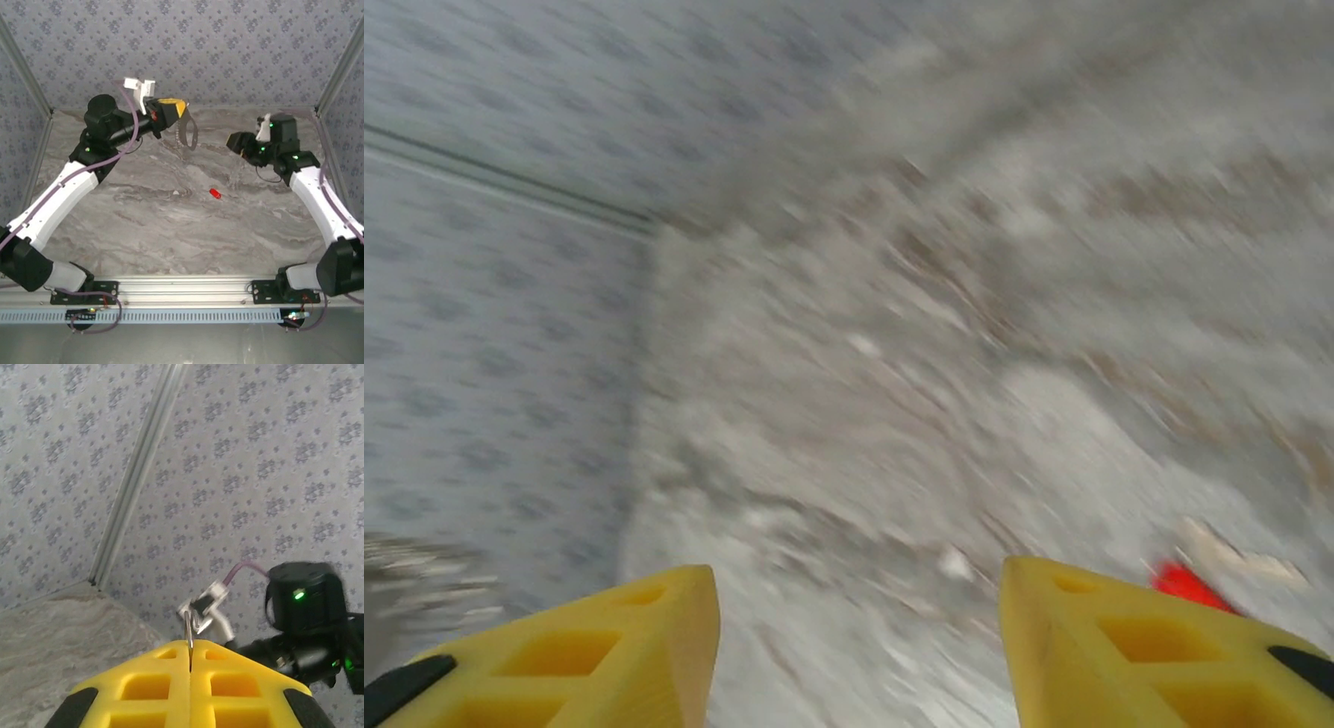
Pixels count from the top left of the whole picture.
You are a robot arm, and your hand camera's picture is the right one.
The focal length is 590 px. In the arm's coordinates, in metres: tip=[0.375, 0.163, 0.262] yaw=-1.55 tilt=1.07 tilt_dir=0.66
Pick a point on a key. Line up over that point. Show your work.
Key: pixel (1190, 584)
Where the gripper would land: (1287, 568)
Gap right in the image: about -0.039 m
Gap up in the image: about -0.006 m
Image right, in the arm's axes = (cos(yaw), sin(yaw)) = (cos(-1.55), sin(-1.55)) = (0.021, -1.000)
Image up, in the arm's axes = (-sin(yaw), cos(yaw)) = (1.000, 0.021)
Move = gap right * image right + gap up * image up = -0.039 * (0.021, -1.000) + (-0.006) * (1.000, 0.021) = (-0.007, 0.039) m
New position = tip + move = (0.375, 0.163) + (-0.007, 0.039) = (0.368, 0.202) m
Length of the move = sqrt((-0.007)^2 + 0.039^2) = 0.040 m
Already lined up (within 0.02 m)? 0.040 >= 0.02, so no
